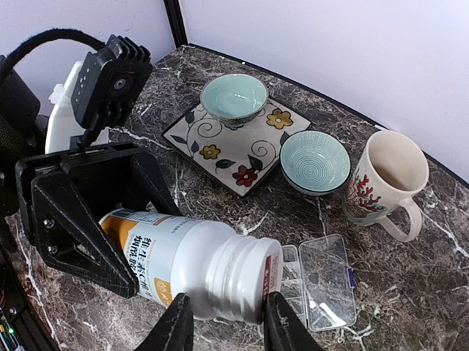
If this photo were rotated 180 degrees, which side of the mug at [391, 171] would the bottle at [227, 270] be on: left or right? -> right
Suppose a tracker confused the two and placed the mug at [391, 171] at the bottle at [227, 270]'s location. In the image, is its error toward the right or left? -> left
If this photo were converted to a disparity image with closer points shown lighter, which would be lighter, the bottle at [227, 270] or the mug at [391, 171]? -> the bottle
